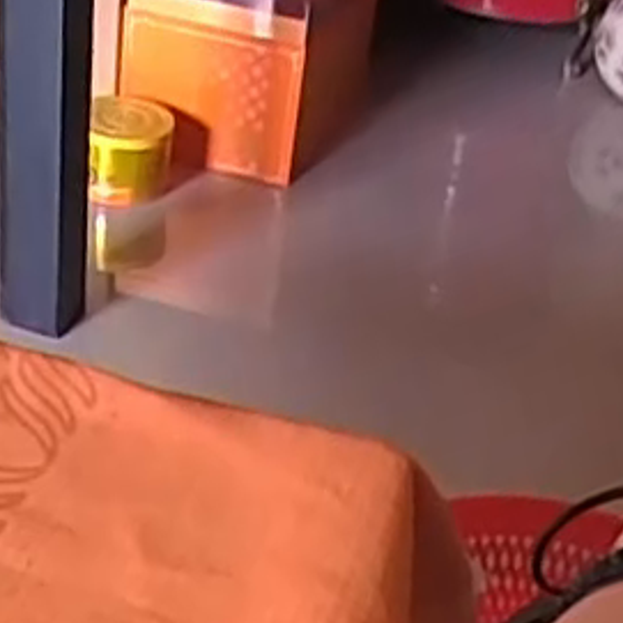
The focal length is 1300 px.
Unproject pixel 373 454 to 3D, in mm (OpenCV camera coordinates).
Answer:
(22, 52, 475)

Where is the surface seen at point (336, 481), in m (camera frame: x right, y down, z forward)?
(0.009, 0.060, 0.462)

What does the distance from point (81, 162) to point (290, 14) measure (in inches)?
15.24

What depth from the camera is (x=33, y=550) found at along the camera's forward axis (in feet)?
1.369

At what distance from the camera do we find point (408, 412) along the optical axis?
2.098 m

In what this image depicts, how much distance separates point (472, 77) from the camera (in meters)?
2.376

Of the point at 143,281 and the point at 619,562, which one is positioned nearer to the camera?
the point at 619,562

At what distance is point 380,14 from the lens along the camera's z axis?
2.334m

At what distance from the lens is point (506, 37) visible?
7.941 ft

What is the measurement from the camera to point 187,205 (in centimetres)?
181.1

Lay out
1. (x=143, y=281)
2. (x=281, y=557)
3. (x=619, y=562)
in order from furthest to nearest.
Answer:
(x=143, y=281), (x=281, y=557), (x=619, y=562)

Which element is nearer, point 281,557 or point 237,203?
point 281,557

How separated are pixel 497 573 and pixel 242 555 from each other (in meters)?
0.442

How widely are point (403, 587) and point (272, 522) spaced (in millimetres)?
49

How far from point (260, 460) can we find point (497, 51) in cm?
205.3

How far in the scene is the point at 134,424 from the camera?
484 millimetres

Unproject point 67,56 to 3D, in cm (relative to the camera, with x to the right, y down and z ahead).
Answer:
(-29.5, -30.9, 156.6)

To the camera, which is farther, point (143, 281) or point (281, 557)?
point (143, 281)

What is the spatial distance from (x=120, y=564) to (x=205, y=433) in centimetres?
7.9

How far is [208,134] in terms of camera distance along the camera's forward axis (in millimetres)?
1844

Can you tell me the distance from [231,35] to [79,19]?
32.3cm

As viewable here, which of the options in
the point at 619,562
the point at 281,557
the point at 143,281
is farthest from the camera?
the point at 143,281

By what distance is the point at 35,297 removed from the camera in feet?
4.979
